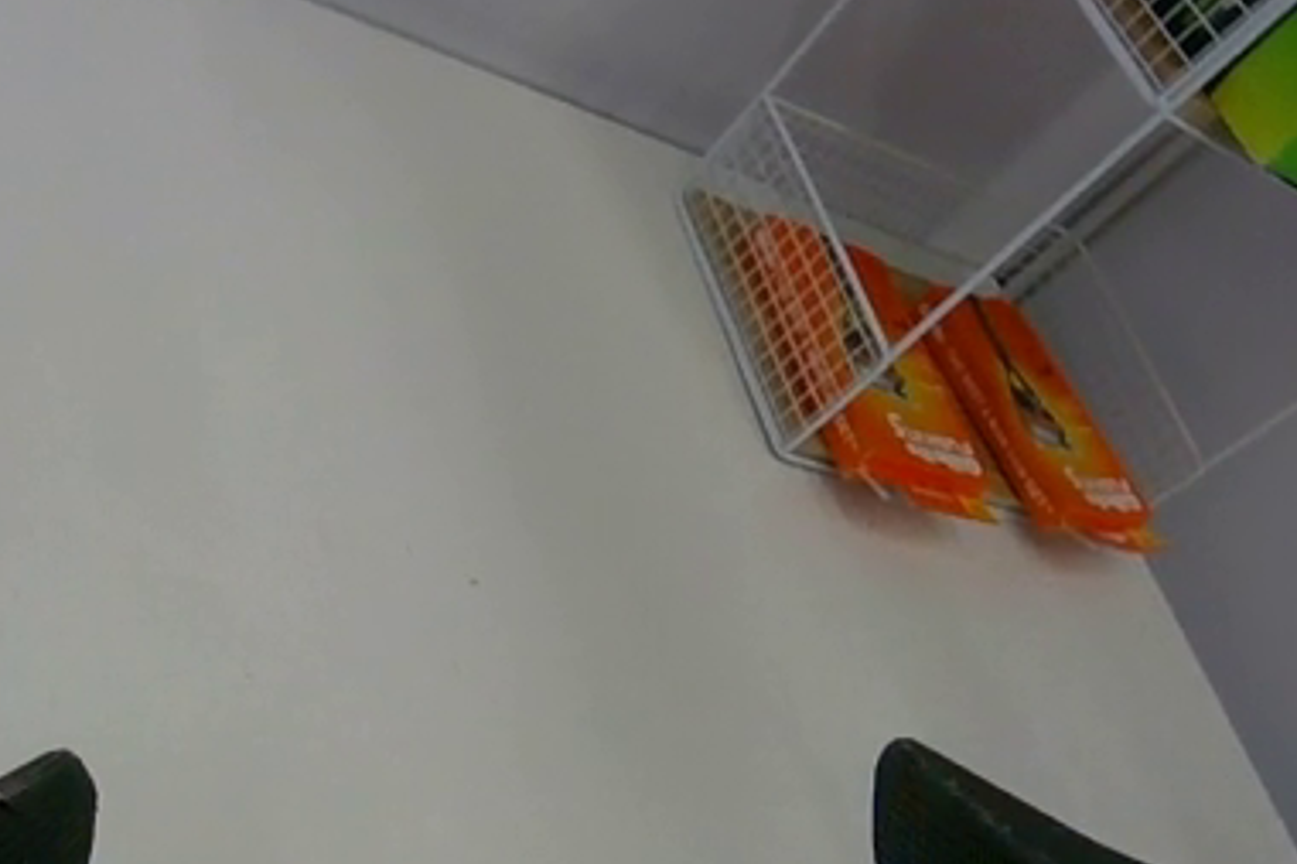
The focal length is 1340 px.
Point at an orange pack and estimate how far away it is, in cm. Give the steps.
Location: (1066, 472)
Opposite edges: (959, 306), (1112, 545)
Span in the image = sqrt((1112 - 959)^2 + (545 - 306)^2) = 284 px
Real span ≈ 18.0 cm
Depth = focal length * real span / span in the image = 1340 * 18.0 / 284 = 84.9 cm
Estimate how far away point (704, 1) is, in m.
0.769
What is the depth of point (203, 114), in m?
0.591
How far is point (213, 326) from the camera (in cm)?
52.4
